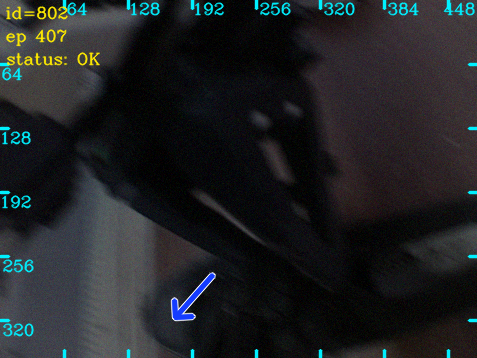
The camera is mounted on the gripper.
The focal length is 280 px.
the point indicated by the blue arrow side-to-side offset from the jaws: left by 0.043 meters
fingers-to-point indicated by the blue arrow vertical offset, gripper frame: down by 0.073 meters
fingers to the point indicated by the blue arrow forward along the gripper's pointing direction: 0.049 meters
